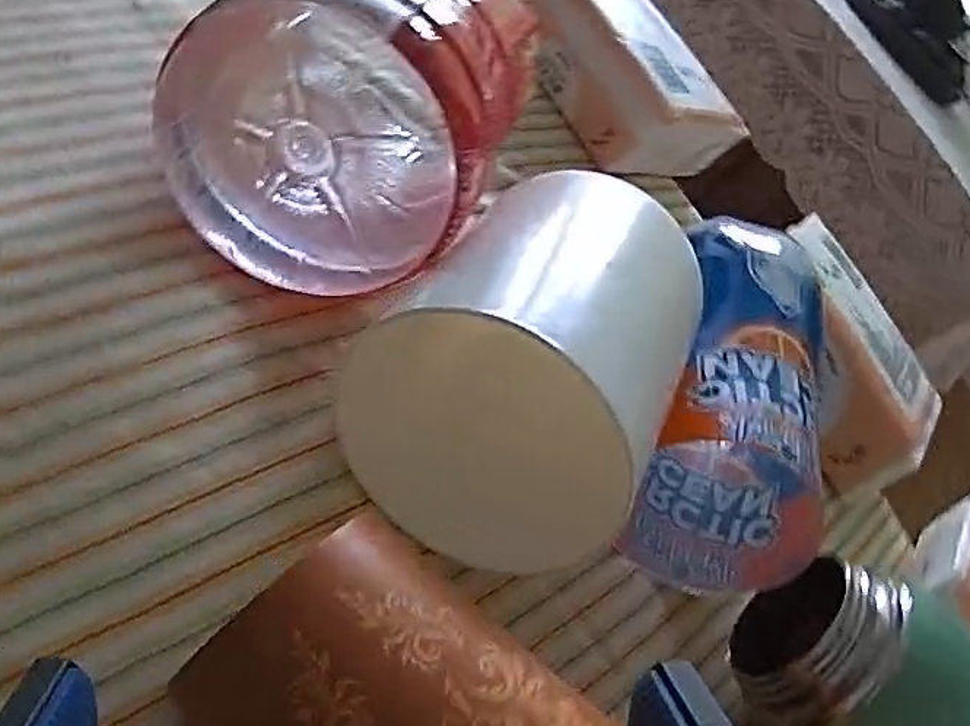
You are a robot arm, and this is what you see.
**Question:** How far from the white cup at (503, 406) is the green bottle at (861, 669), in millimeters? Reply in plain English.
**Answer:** Roughly 128 millimetres.

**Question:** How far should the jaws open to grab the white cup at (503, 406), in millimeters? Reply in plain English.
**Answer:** It's about 65 millimetres across.

